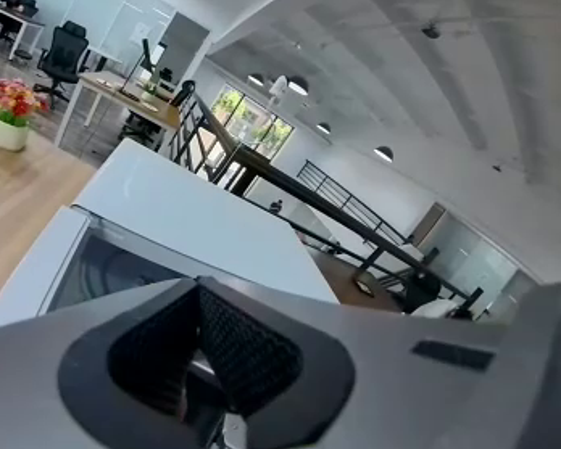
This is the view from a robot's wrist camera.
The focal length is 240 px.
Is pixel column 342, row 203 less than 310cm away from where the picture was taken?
nope

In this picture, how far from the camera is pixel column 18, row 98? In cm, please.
30.1cm.

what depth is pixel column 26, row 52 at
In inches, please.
Around 71.4in.

